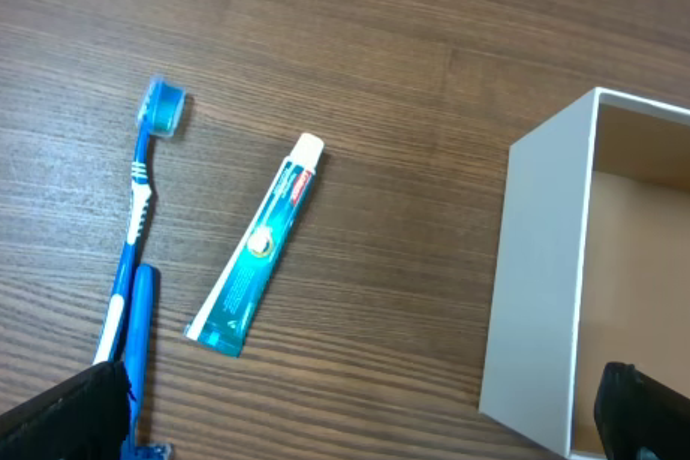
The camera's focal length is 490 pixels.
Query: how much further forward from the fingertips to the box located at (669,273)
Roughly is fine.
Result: 228 mm
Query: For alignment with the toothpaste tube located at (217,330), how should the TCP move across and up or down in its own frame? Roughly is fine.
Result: left: 88 mm / down: 118 mm
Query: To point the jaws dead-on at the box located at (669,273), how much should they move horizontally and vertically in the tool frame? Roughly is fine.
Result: right: 223 mm / down: 122 mm
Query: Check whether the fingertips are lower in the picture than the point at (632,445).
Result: no
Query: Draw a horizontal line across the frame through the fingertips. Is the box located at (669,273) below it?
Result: no
